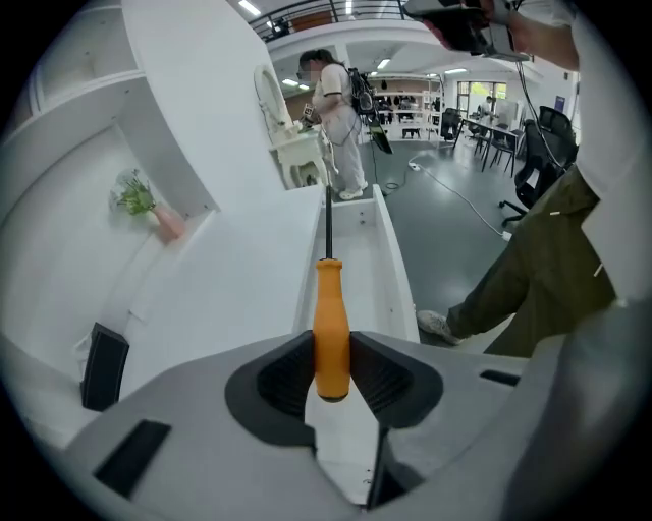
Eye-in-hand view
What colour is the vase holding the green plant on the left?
The vase is pink.
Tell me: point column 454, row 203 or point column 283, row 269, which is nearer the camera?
point column 283, row 269
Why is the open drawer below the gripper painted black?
The open drawer isn't black; it is white.
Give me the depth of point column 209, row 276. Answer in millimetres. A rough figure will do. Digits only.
259
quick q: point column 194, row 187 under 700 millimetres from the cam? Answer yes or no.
yes
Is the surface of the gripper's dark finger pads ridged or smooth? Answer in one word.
Ridged
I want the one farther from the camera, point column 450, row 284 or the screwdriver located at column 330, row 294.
point column 450, row 284
